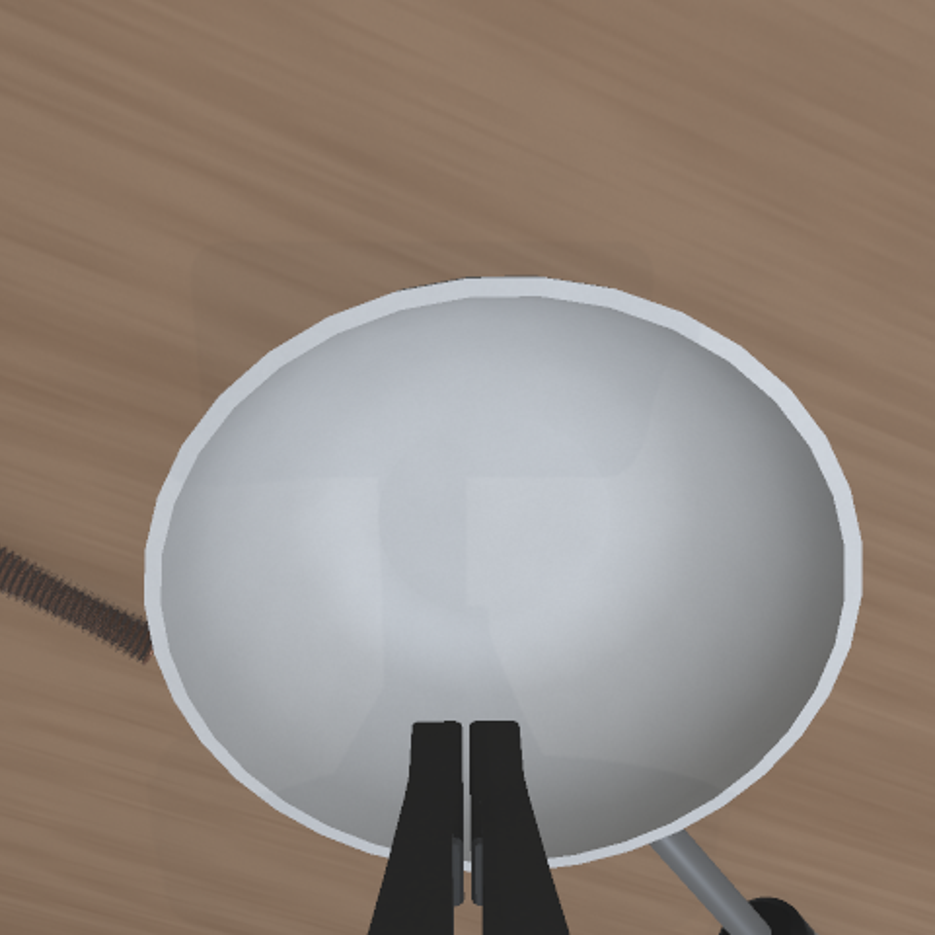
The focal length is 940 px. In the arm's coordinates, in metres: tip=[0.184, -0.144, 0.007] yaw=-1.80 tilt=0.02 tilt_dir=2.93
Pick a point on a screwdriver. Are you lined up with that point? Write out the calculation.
Screwdriver: pixel (723, 895)
Where the gripper would land: (462, 491)
Gap right in the picture ≈ 0.065 m
Gap up in the picture ≈ -0.112 m
Picture right, in the arm's axes = (cos(yaw), sin(yaw)) = (cos(-1.80), sin(-1.80)) = (-0.227, -0.974)
Picture up, in the arm's axes = (-sin(yaw), cos(yaw)) = (0.974, -0.227)
Move = gap right · picture right + gap up · picture up = 0.065 · (-0.227, -0.974) + (-0.112) · (0.974, -0.227) = (-0.124, -0.038) m
New position = tip + move = (0.184, -0.144) + (-0.124, -0.038) = (0.060, -0.182) m
Distance to move = √((-0.124)² + (-0.038)²) = 0.130 m
Lined up (within 0.02 m)? 0.130 ≥ 0.02, so no
